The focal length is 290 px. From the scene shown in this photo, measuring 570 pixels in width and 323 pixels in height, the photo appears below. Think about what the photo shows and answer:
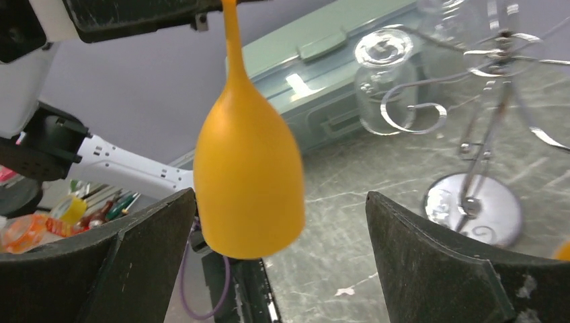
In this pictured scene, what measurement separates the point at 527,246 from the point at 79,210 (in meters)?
1.074

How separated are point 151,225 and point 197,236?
0.577 metres

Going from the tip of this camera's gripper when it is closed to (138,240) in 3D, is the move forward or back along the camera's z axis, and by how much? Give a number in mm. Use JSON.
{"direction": "back", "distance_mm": 53}

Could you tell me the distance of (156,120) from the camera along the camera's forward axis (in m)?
0.759

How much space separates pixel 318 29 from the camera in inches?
22.18

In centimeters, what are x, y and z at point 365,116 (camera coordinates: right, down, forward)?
(15.7, -9.2, 61.2)

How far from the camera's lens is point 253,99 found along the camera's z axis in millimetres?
177

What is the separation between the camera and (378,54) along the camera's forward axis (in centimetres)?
29.7

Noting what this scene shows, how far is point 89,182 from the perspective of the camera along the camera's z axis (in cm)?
96.8

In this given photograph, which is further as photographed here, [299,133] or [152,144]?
[152,144]

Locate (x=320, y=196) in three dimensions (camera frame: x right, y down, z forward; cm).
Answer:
(6.3, 7.7, 61.7)

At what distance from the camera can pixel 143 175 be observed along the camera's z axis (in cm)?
48.0

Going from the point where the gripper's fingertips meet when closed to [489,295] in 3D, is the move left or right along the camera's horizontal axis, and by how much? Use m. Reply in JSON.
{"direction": "right", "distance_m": 0.045}

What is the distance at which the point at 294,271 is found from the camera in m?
0.544

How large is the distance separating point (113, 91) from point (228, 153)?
2.099ft

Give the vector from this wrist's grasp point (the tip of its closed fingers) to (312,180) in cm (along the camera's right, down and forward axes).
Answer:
(5.6, 2.5, 49.9)

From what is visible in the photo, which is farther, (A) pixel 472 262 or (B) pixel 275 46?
(B) pixel 275 46

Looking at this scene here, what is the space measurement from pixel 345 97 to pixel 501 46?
1.019 ft

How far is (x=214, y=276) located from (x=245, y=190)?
0.486 metres

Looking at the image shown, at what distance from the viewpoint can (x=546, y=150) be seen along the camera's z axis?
505mm

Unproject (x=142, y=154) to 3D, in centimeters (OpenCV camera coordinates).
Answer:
(-41.5, -1.6, 81.4)

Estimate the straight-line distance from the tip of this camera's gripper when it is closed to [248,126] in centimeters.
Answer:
5.0

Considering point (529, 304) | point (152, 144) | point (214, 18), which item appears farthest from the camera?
point (152, 144)

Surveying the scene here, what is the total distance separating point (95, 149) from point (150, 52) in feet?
0.964

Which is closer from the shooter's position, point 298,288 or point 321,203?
point 298,288

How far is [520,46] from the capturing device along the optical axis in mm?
248

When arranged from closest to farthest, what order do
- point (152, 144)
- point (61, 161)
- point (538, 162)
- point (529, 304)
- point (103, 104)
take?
point (529, 304) → point (61, 161) → point (538, 162) → point (103, 104) → point (152, 144)
